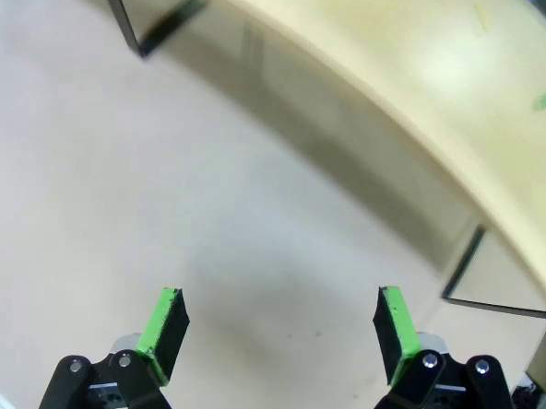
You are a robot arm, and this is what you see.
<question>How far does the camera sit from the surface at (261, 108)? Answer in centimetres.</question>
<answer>Judging by eye, the surface at (261, 108) is 30.7 cm from the camera.</answer>
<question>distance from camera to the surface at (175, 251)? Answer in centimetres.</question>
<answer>The surface at (175, 251) lies at roughly 28.4 cm from the camera.</answer>
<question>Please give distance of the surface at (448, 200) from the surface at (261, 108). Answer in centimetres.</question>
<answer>A straight line from the surface at (448, 200) to the surface at (261, 108) would be 21.6 cm long.</answer>
